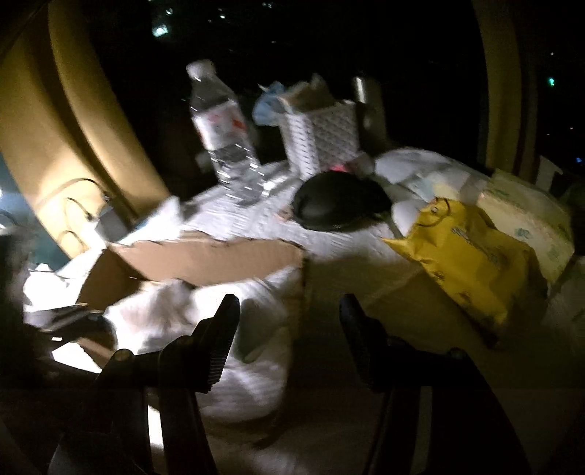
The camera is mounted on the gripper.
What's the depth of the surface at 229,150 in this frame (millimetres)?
276mm
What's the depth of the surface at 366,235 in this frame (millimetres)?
238mm
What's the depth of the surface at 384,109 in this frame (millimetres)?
311mm
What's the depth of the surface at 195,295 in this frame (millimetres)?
167mm
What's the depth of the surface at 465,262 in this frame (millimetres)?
126mm
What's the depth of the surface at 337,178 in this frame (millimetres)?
244mm
